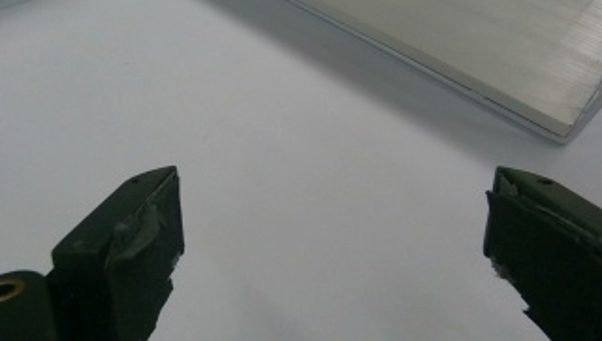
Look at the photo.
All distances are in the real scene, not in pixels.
Any idea how far pixel (174, 104) is from pixel (597, 53)? 0.285 metres.
Find the depth of pixel (174, 334). 0.184 metres.
Guess how far pixel (599, 119) is from the lens. 0.257 metres.
Which is closer to the camera if you compare pixel (174, 104) and pixel (190, 283)? Pixel (190, 283).
How far is it from pixel (174, 334) over to pixel (190, 283)? 0.024 metres.
